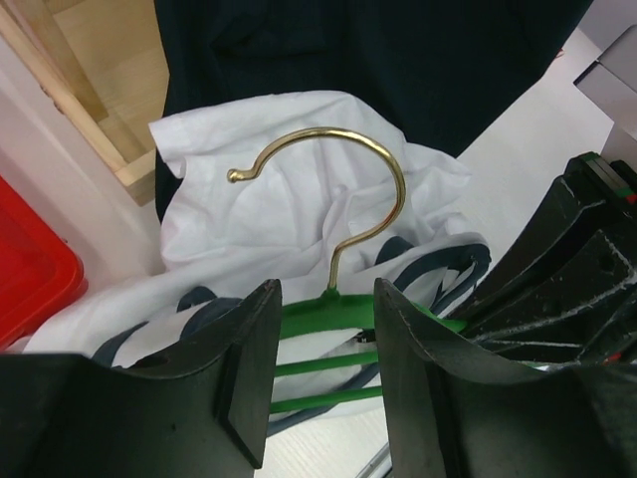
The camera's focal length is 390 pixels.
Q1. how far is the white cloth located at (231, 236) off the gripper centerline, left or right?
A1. About 7.9 cm to the left.

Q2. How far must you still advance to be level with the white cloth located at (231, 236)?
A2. 12.8 cm.

